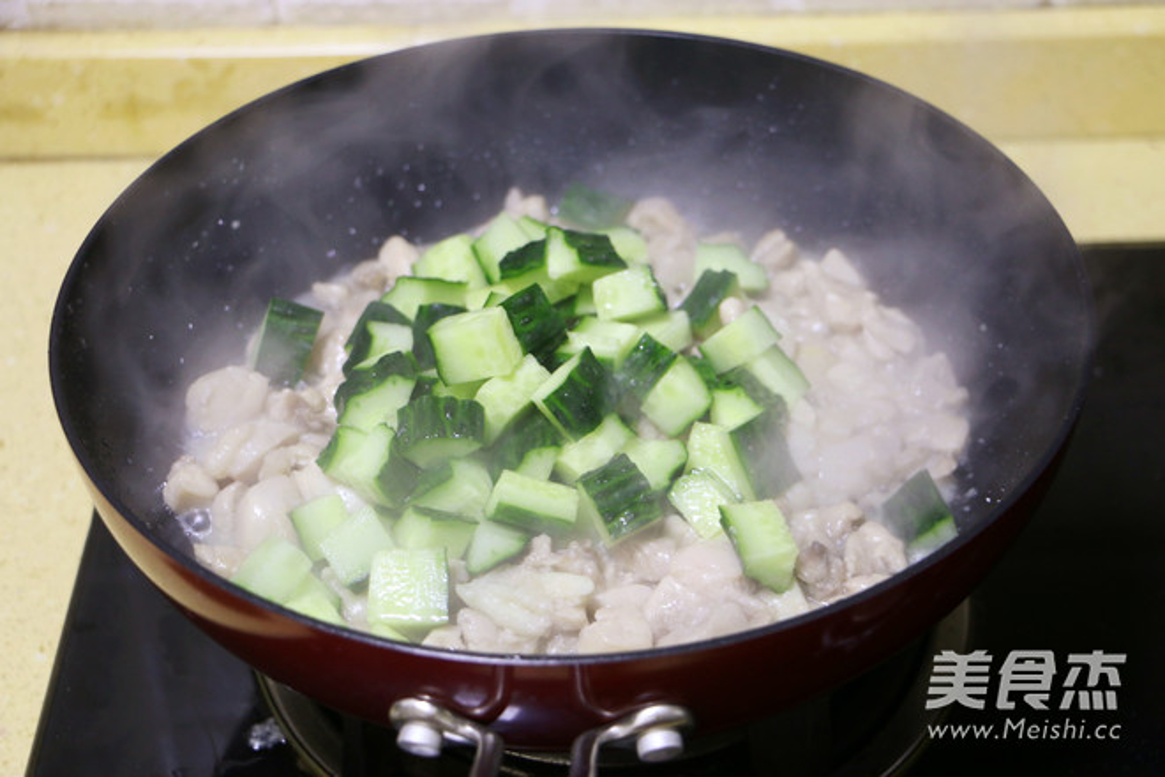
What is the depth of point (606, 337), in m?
0.527
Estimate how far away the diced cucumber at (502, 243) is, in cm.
56.3
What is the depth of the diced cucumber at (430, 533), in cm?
48.2
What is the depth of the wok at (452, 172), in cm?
55.3
